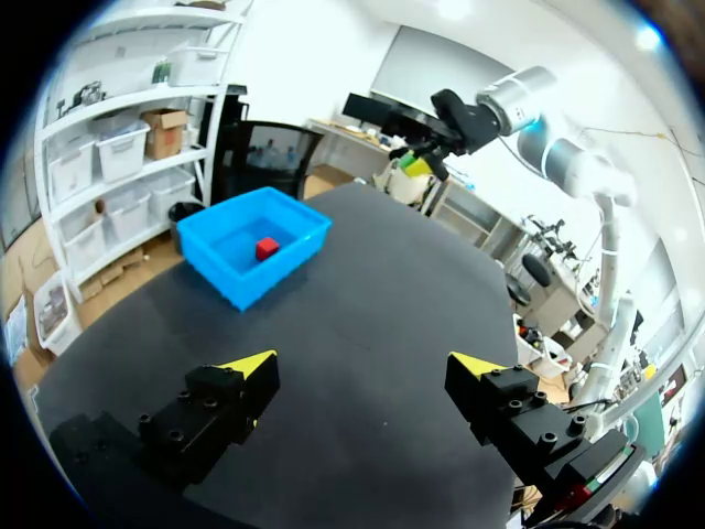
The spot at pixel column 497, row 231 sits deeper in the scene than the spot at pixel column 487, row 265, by 173.7 cm.
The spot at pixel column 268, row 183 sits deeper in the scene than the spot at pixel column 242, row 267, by 81.1 cm.
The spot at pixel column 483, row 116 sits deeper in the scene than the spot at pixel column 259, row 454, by 11.2 cm.
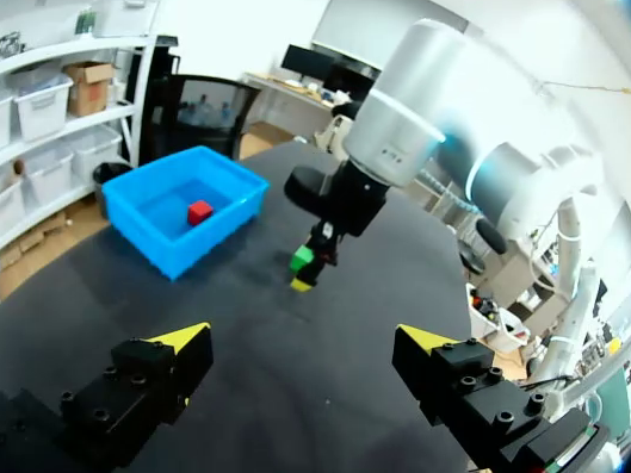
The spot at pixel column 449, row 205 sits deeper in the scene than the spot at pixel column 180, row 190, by 222.3 cm.
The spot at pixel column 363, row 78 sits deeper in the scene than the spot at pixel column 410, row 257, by 193.5 cm.
